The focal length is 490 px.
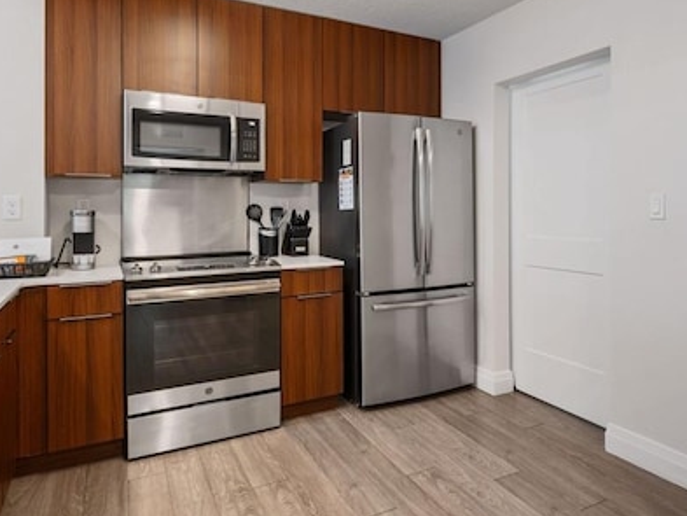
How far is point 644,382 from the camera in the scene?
2.37 meters

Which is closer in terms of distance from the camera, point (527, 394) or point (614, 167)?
point (614, 167)

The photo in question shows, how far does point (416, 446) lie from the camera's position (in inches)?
103

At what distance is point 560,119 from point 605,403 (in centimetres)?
168

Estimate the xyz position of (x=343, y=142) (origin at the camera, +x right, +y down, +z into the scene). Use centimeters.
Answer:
(1, -75, 311)

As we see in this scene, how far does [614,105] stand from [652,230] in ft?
2.20

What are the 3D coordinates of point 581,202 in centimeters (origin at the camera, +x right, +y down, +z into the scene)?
(141, -34, 282)

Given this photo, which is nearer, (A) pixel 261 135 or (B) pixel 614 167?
(B) pixel 614 167

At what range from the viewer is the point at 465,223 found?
332 centimetres

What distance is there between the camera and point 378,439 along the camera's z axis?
2707 mm

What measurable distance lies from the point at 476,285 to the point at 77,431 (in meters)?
2.48

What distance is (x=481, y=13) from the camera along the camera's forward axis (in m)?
3.08

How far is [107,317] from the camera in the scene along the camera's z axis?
8.09 ft

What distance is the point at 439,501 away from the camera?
214 centimetres

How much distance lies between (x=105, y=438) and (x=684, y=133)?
10.1 feet

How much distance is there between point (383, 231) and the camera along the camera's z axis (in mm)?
3037

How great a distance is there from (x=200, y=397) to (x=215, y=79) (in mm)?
1819

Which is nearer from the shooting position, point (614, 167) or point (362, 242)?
point (614, 167)

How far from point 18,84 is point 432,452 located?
284 cm

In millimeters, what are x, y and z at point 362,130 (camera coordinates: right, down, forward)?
(125, -786, 2948)

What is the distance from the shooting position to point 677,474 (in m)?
2.22
